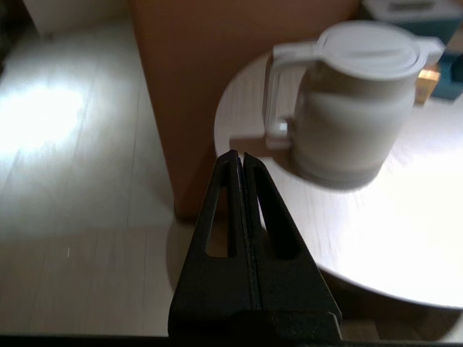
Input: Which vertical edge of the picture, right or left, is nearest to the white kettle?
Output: Right.
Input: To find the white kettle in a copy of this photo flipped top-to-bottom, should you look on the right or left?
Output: Right.
